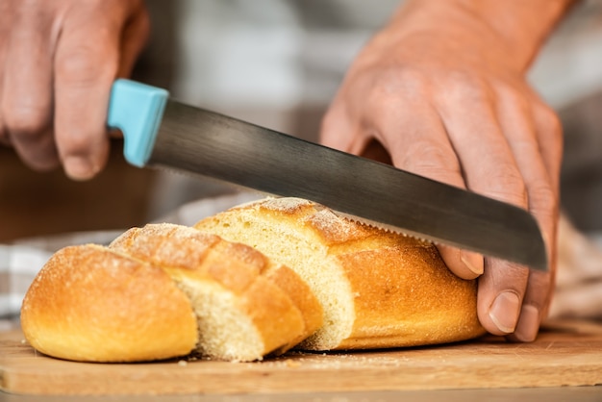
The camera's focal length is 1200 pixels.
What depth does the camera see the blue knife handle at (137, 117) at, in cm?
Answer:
54.3 cm
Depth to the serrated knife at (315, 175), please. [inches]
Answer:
21.5 in
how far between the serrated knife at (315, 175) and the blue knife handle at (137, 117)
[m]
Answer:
0.085 m
